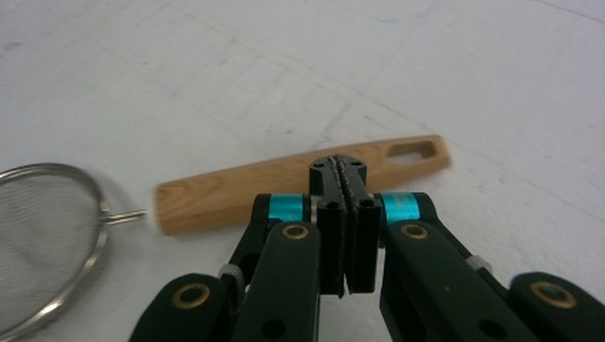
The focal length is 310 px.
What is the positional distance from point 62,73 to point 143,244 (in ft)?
0.38

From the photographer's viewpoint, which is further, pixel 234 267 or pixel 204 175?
pixel 204 175

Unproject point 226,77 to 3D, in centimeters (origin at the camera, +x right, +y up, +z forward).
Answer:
(-4.1, 5.0, 16.6)

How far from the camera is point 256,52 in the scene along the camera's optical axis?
0.570ft

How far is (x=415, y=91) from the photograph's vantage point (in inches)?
6.20

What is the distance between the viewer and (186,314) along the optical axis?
50 mm

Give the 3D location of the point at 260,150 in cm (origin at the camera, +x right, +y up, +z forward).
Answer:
(-1.9, 0.9, 14.4)

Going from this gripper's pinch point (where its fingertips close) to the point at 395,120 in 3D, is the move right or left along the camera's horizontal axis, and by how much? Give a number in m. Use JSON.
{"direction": "right", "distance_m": 0.036}

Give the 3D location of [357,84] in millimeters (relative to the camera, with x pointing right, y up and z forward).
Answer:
(29, 45, 161)

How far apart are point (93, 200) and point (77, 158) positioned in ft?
0.09

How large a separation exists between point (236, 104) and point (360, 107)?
2.45 inches

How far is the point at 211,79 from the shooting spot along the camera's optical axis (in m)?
0.17

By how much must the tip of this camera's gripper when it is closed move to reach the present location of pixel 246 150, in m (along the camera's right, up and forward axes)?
(-0.035, 0.016, 0.032)

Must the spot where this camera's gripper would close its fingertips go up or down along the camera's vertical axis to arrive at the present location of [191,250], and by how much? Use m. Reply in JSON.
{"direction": "down", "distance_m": 0.025}

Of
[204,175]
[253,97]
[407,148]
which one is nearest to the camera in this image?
[204,175]

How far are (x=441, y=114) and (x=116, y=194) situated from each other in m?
0.16

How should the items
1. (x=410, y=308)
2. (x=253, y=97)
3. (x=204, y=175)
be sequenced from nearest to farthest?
(x=410, y=308), (x=204, y=175), (x=253, y=97)

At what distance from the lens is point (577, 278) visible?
4.51 inches

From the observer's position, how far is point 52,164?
5.67 inches

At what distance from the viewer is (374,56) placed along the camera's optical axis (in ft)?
0.56

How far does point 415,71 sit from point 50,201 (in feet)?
0.61

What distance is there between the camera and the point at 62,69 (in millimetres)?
172

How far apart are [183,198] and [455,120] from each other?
12.8cm

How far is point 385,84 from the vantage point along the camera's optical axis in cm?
16.0

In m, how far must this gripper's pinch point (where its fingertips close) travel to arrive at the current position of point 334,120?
0.05

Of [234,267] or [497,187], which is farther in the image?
[497,187]

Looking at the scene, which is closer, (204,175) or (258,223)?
(258,223)
